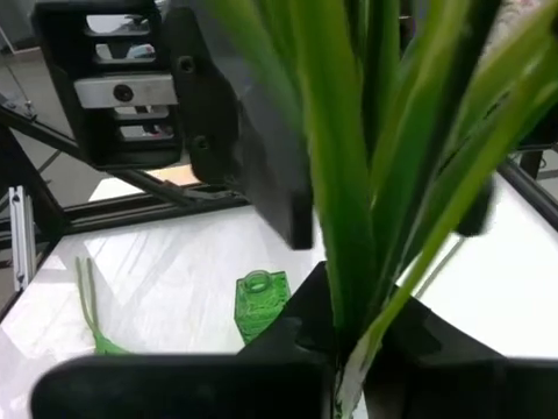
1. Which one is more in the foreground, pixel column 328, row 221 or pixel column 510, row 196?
Pixel column 328, row 221
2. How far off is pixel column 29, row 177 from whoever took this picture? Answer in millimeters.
587 millimetres
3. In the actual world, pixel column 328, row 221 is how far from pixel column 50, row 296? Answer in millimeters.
570 millimetres
